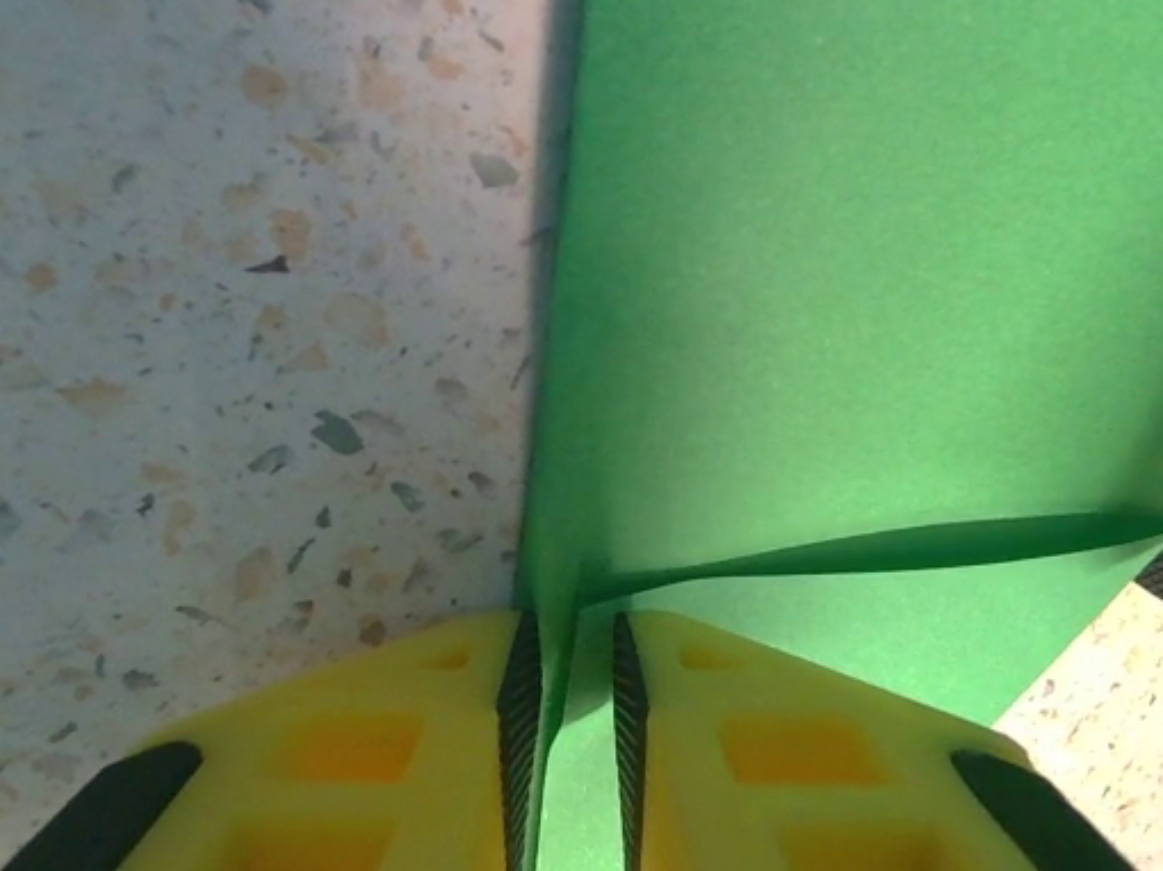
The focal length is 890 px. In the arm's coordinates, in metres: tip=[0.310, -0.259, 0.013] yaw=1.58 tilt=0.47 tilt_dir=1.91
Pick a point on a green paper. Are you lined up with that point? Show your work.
Green paper: at (922, 277)
Spot straight below the gripper: (566, 644)
Error right in the picture: about 0.041 m
Error up in the picture: about 0.037 m
Picture right, in the arm's axes = (cos(yaw), sin(yaw)) = (cos(1.58), sin(1.58)) = (-0.009, 1.000)
Picture up, in the arm's axes = (-sin(yaw), cos(yaw)) = (-1.000, -0.009)
Move = error right * picture right + error up * picture up = 0.041 * (-0.009, 1.000) + 0.037 * (-1.000, -0.009) = (-0.037, 0.041) m
Goal = tip + move = (0.310, -0.259) + (-0.037, 0.041) = (0.273, -0.218) m
Length of the move = sqrt((-0.037)^2 + 0.041^2) = 0.055 m
Lined up (within 0.02 m)? 0.055 >= 0.02, so no
